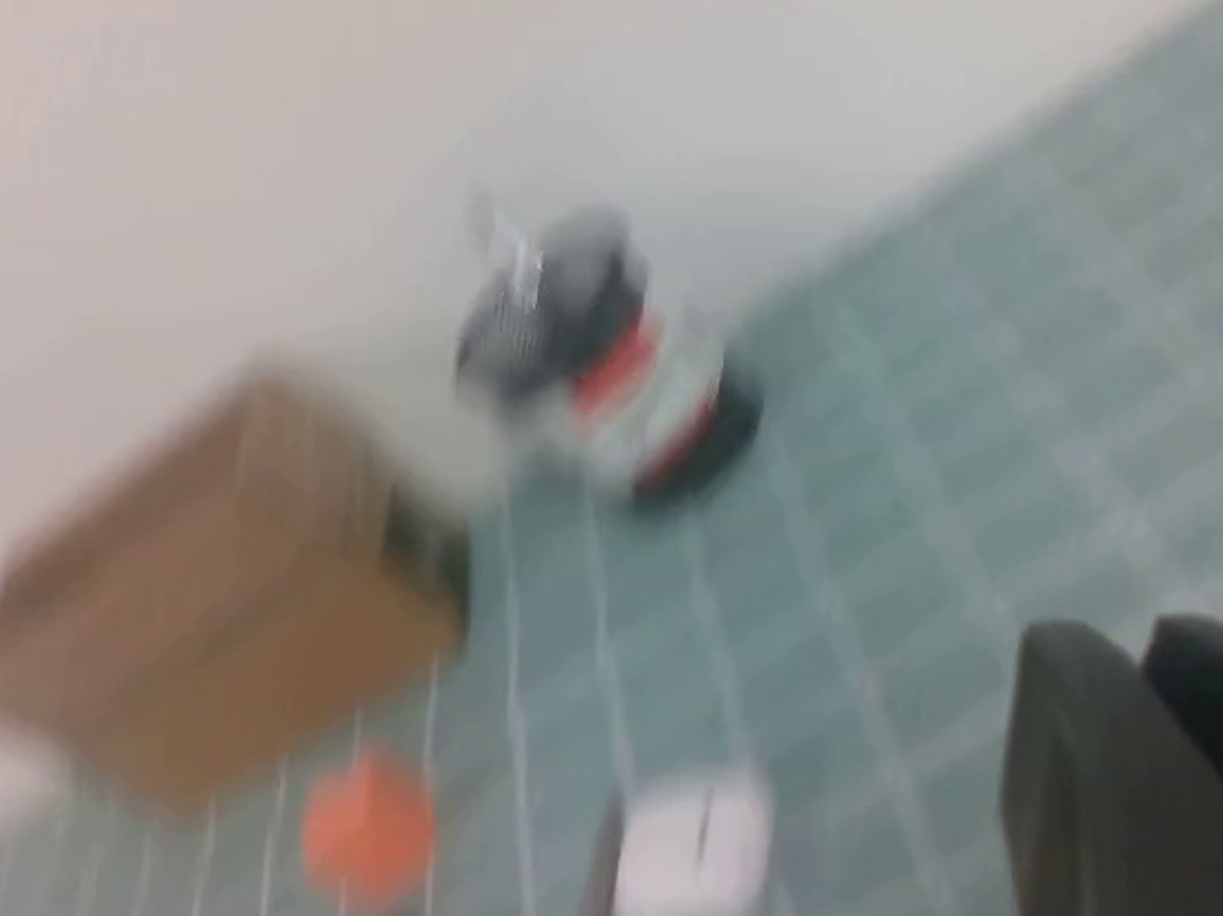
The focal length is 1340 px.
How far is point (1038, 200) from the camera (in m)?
0.54
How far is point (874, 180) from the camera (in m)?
0.61
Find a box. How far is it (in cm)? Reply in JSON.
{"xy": [258, 583], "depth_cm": 56.6}
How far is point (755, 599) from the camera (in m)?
0.48
